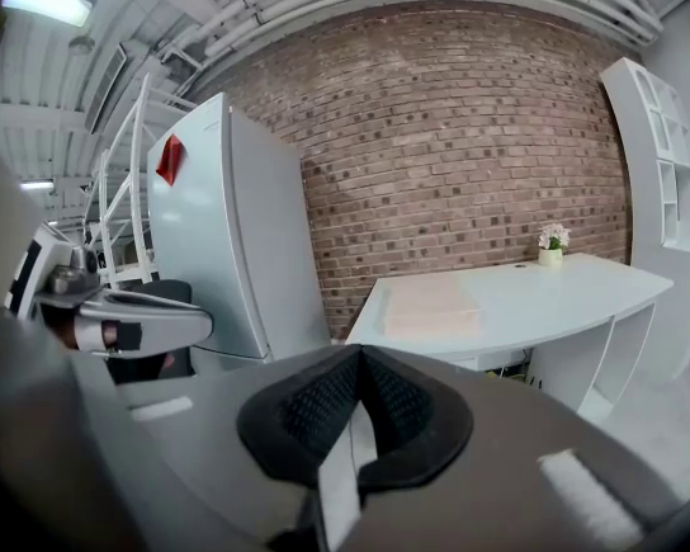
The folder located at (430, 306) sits forty-eight centimetres from the camera.
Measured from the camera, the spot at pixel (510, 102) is fifty-four centimetres away.
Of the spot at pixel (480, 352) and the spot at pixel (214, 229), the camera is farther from the spot at pixel (214, 229).
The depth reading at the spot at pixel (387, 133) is eighty centimetres.
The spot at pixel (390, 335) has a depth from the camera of forty-nine centimetres.
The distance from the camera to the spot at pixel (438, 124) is seventy-one centimetres.
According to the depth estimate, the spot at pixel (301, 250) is ninety centimetres from the camera.
